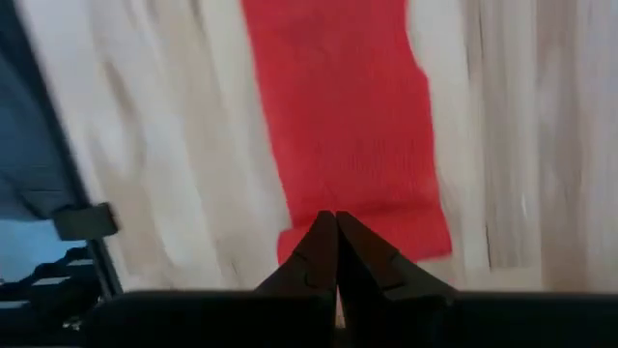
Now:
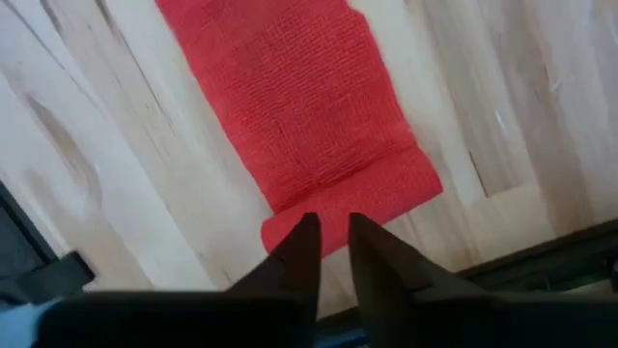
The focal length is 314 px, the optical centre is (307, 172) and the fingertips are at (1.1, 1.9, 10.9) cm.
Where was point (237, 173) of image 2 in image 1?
[270, 181]
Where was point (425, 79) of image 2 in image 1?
[465, 146]
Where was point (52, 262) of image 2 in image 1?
[86, 207]
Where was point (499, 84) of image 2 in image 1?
[533, 172]
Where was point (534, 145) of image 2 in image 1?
[548, 236]
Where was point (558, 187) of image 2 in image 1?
[560, 277]
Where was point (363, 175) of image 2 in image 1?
[384, 218]
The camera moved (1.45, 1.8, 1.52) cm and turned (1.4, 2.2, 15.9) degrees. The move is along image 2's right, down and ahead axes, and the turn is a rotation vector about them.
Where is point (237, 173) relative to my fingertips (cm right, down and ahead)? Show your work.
Match in image 1: (270, 181)
Lens distortion: small
Without the rotation = (270, 181) rotated by (-1.4, -2.2, -15.9) degrees = (263, 200)
Shift in y = 200 - 173 = 27 px
Pixels from centre = 200 - 172 = 28 px
Depth = (focal length * move down - pixels from centre * move ahead) / shift = (314 * 1.8 - 28 * 1.52) / 27 = (565.2 - 42.56) / 27 = 522.64 / 27 = 19.4 cm
Right of the camera = (x - centre x) * depth / focal length = (237 - 307) * 19.4 / 314 = -4.3 cm
Down from the camera = (y - centre y) * depth / focal length = (173 - 172) * 19.4 / 314 = 0.1 cm
From the fingertips = (right, down, depth) - fingertips = (-4.3, 0.1, 19.4) - (1.1, 1.9, 10.9) = (-5.4, -1.8, 8.5) cm
Would the fingertips close on that exact spot? no
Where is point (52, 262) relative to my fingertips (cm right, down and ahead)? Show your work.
Match in image 1: (86, 207)
Lens distortion: small
Without the rotation = (86, 207) rotated by (-1.4, -2.2, -15.9) degrees = (86, 279)
Shift in x = 86 - 52 = 34 px
Pixels from centre = 86 - 307 = -221 px
Depth = (focal length * move right - pixels from centre * move ahead) / shift = (314 * 1.45 - (-221) * 1.52) / 34 = (455.3 - (-335.92)) / 34 = 791.22 / 34 = 23.3 cm
Right of the camera: about -19.2 cm
Down from the camera: about 6.7 cm
From the fingertips = (right, down, depth) - fingertips = (-19.2, 6.7, 23.3) - (1.1, 1.9, 10.9) = (-20.3, 4.8, 12.4) cm
Would the fingertips close on that exact spot? no
